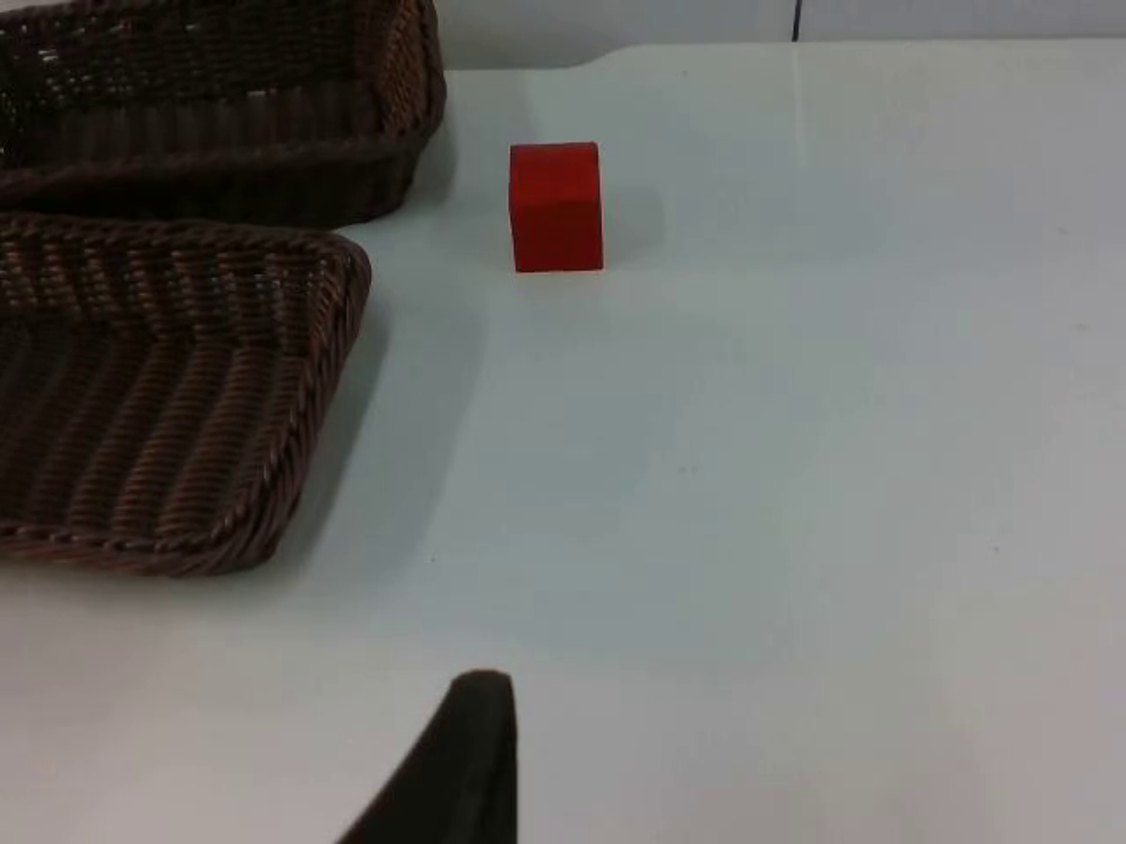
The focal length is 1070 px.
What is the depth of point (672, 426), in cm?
51.6
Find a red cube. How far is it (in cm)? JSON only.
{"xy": [556, 183], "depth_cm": 56.0}
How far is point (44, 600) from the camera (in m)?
0.472
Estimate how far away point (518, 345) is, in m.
0.557
